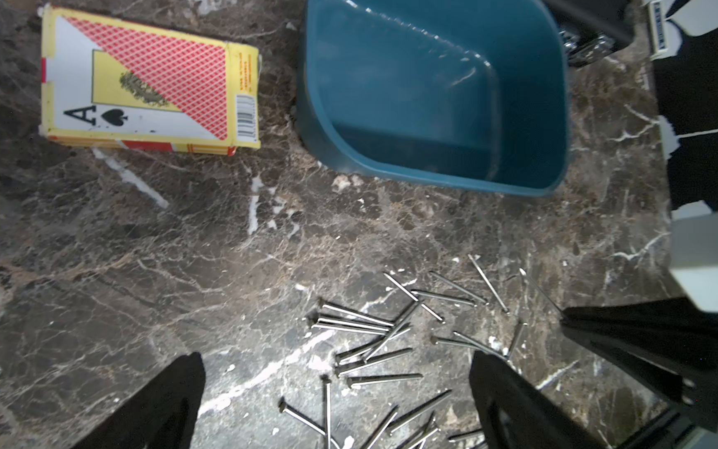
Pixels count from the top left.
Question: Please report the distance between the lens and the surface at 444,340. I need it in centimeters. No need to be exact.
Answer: 27 cm

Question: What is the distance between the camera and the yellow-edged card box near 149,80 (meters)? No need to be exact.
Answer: 0.15 m

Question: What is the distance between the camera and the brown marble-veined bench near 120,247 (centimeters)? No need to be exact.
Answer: 16 cm

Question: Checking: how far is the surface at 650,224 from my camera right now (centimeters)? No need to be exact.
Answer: 47 cm

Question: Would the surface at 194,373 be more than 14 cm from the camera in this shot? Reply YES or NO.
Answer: NO

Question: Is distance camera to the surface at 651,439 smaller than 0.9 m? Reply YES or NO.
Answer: YES

